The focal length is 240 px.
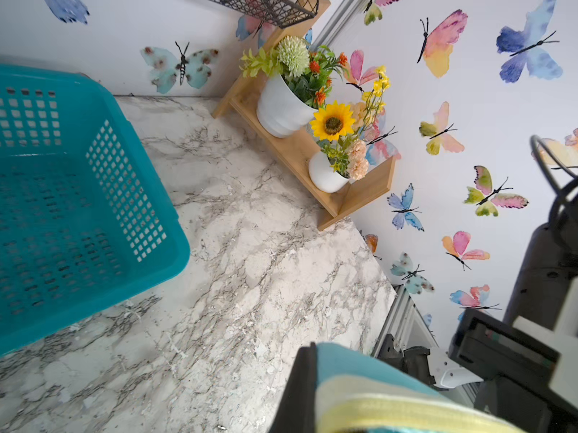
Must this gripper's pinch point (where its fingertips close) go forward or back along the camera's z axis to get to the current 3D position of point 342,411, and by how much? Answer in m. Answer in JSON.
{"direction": "back", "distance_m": 0.033}

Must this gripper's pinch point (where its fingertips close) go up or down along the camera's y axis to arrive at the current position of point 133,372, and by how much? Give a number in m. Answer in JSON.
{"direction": "down", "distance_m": 0.132}

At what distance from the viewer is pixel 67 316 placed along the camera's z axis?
9.34 inches

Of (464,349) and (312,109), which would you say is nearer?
(464,349)

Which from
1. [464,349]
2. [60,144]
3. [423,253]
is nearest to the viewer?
[464,349]

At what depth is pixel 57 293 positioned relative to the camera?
1.031ft

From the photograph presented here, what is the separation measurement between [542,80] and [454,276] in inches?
19.45

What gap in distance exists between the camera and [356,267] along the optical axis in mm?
683

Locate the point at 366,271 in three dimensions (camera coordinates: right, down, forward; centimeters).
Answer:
(23.7, 15.7, 70.8)

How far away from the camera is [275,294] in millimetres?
491

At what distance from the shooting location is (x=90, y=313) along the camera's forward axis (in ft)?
0.812

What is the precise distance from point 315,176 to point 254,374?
390 mm

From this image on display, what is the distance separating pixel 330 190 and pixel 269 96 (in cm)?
23.3

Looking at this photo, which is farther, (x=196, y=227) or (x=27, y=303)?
(x=196, y=227)

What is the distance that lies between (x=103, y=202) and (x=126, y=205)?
0.160 feet

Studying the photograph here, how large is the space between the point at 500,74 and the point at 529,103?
3.29 inches

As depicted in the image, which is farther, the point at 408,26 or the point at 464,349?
the point at 408,26

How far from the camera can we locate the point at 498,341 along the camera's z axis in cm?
13.0

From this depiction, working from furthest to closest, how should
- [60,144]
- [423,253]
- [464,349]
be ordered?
1. [423,253]
2. [60,144]
3. [464,349]

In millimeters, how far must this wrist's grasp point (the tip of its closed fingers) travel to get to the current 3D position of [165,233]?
284

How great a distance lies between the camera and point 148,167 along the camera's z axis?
13.16 inches

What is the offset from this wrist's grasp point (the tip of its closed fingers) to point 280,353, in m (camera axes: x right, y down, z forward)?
(-0.025, 0.184, 0.354)

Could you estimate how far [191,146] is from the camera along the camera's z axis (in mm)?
515

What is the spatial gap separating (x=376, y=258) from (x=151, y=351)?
69.4cm

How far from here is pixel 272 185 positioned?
24.09 inches

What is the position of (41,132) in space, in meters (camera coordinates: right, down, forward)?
(-0.309, -0.099, 0.345)

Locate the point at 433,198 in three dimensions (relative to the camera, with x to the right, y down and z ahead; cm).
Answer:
(41.4, -4.9, 65.5)
